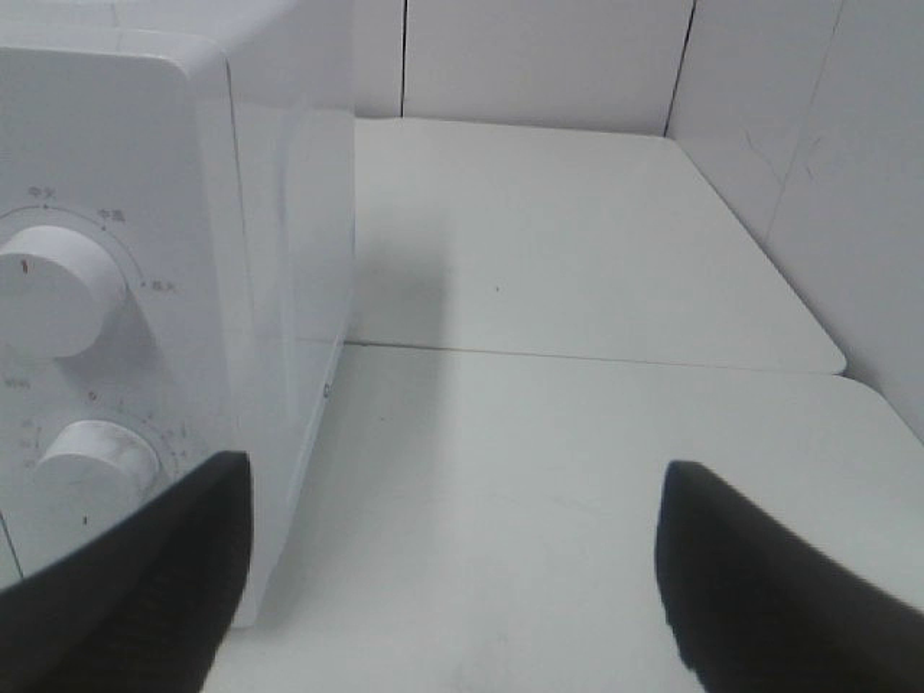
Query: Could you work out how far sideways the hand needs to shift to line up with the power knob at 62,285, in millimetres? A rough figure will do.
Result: left by 113 mm
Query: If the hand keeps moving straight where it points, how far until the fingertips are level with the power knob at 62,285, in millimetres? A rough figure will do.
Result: roughly 100 mm
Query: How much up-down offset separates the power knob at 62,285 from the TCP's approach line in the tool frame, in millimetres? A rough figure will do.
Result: up by 7 mm
